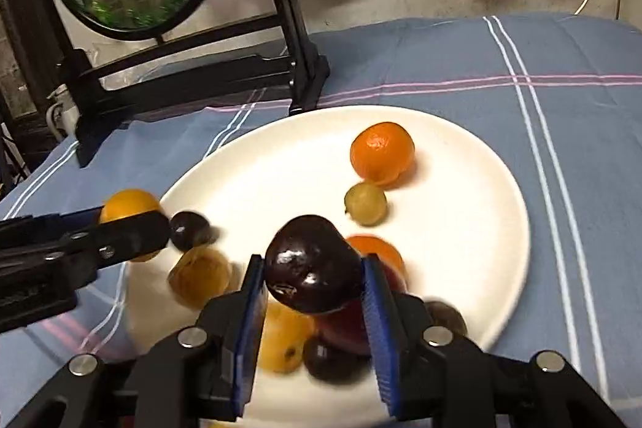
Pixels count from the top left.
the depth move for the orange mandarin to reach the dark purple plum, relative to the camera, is closer
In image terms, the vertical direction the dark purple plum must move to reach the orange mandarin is up.
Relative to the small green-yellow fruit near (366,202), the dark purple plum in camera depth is closer.
